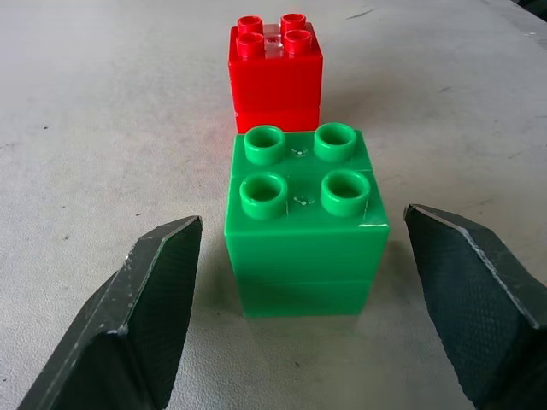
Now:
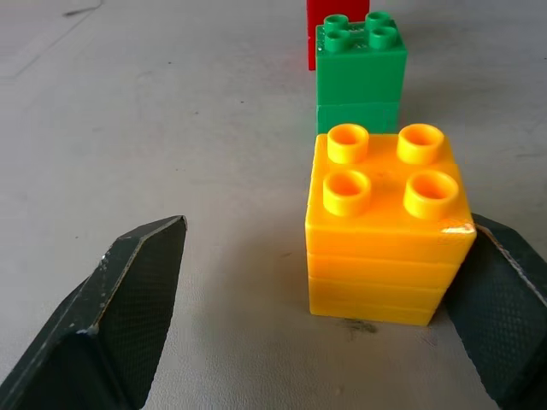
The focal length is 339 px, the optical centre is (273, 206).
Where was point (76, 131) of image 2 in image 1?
out of view
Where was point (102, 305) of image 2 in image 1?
on the gripper
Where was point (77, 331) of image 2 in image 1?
on the gripper
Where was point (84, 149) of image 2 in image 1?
out of view
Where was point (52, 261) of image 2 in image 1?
out of view
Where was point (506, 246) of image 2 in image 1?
on the gripper
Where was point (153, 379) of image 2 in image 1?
on the gripper
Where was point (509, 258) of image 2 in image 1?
on the gripper
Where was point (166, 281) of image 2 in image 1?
on the gripper
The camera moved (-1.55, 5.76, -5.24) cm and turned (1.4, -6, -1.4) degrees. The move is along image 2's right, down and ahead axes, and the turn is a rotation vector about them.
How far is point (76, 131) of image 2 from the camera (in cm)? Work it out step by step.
Match in image 1: out of view, so can't triangulate
Estimated depth ≈ 16.5 cm
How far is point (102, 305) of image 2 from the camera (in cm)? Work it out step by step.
Match in image 1: it moves with the camera, so can't triangulate
Estimated depth ≈ 5.9 cm
